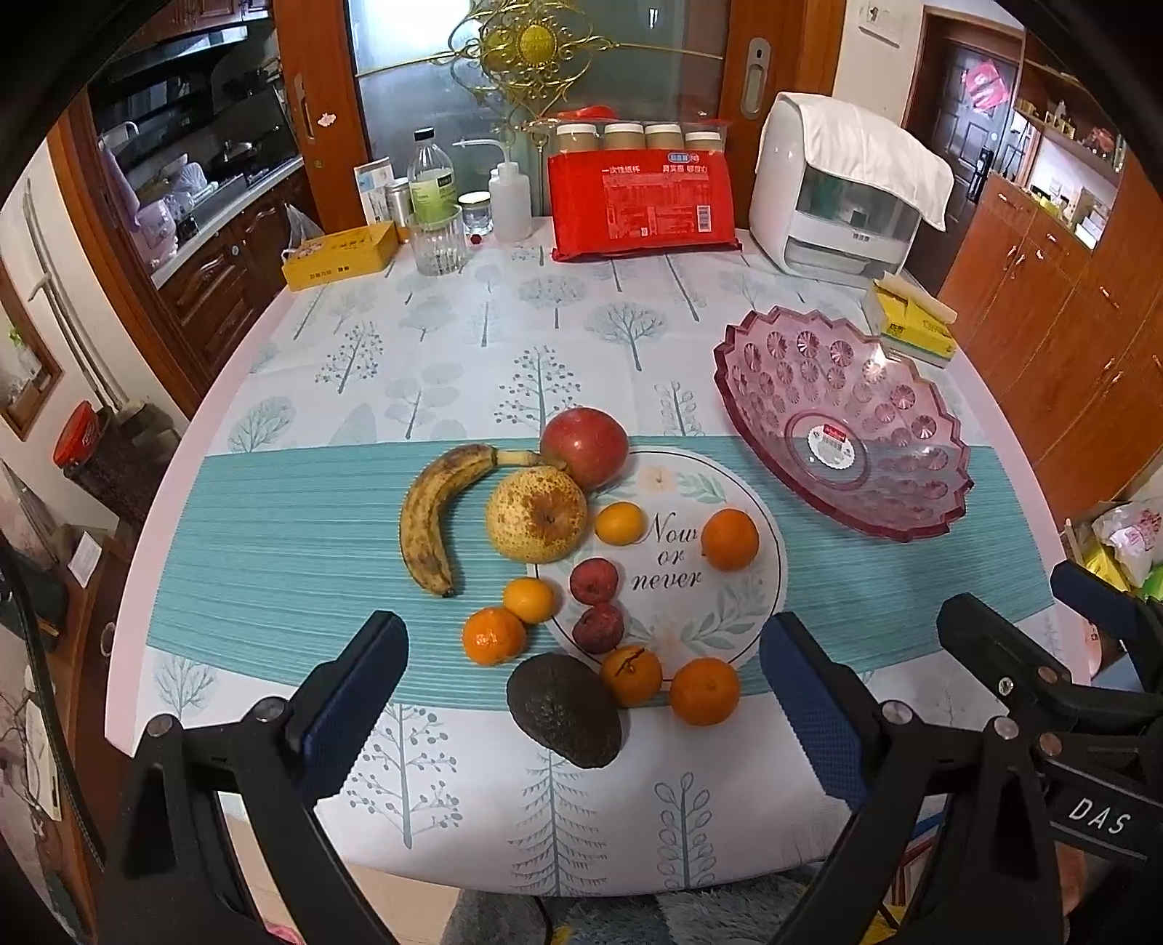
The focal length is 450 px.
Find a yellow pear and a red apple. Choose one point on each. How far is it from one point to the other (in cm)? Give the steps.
Yellow pear: pixel (535, 513), depth ≈ 29.2 cm
Red apple: pixel (587, 437), depth ≈ 32.3 cm
Gap in the image plane ≈ 6.4 cm
Depth gap = 32.3 - 29.2 = 3.1 cm
Total distance = √(gap in the image plane² + depth gap²) = √(6.4² + 3.1²) = 7.1 cm
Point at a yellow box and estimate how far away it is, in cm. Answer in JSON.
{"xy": [361, 251], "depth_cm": 54.8}
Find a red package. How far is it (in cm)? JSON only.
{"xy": [616, 201], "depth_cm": 50.8}
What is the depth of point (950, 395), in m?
0.455
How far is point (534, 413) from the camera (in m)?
0.413
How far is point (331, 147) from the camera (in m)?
0.515
